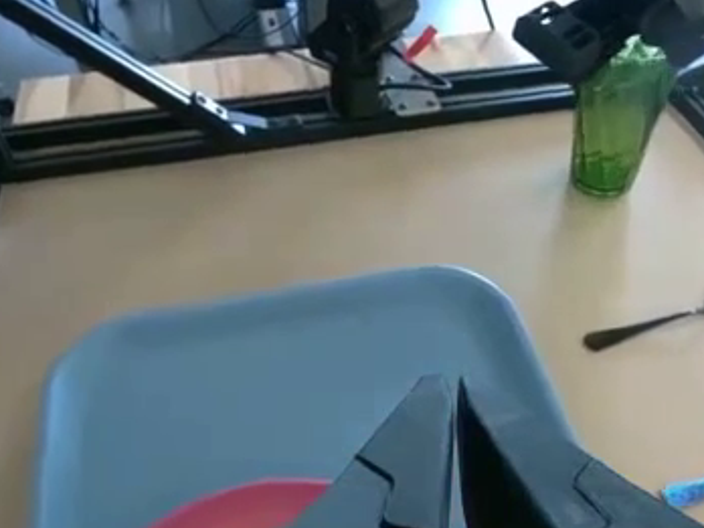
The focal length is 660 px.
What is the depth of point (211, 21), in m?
2.187
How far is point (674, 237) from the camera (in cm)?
62.1
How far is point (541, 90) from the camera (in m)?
0.763
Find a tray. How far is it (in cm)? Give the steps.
Pixel: (229, 393)
Opposite edges: (40, 450), (522, 330)
Size in the image = sqrt((522 - 40)**2 + (450 - 330)**2) = 497 px
True size ~ 35.0 cm
Distance from the camera = focal length * true size / size in the image = 660 * 35.0 / 497 = 46.5 cm
